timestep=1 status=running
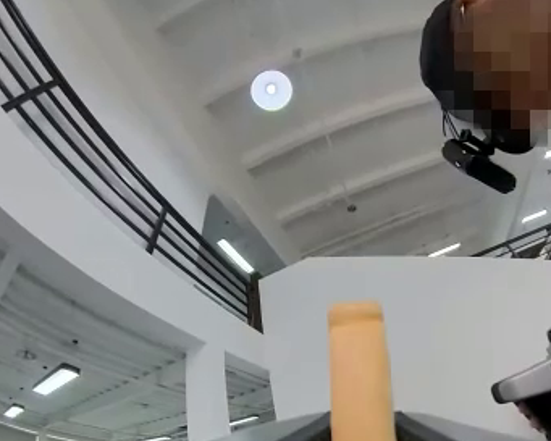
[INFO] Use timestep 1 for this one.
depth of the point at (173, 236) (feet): 8.5
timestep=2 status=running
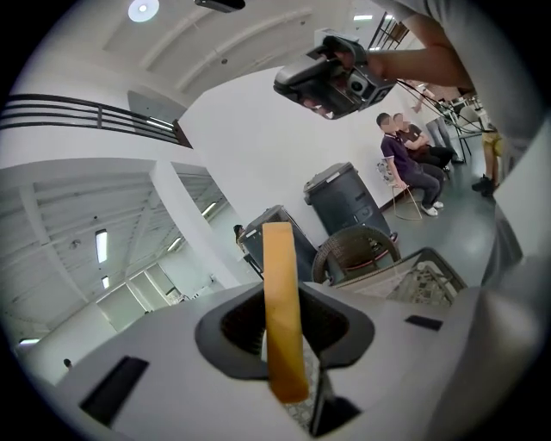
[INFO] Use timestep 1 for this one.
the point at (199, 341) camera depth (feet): 6.1
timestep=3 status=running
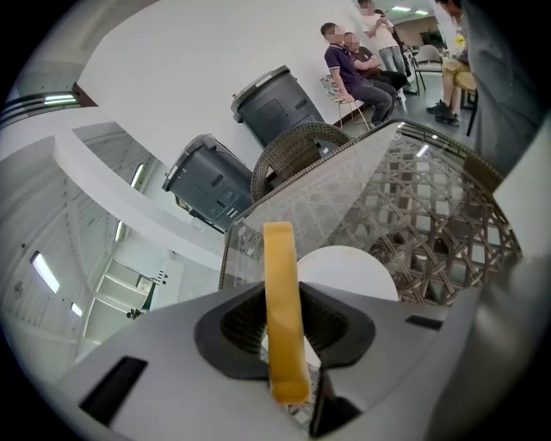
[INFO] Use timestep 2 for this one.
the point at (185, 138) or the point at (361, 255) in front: point at (361, 255)
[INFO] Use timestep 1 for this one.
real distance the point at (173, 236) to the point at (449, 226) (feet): 23.7
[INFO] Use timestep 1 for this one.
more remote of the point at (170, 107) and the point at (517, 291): point at (170, 107)
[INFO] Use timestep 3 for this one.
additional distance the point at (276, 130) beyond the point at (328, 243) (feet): 2.2
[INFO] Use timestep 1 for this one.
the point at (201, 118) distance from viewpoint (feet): 13.7
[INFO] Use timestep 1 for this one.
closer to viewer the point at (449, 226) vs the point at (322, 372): point at (322, 372)
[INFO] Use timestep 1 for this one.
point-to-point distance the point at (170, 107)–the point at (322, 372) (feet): 12.2
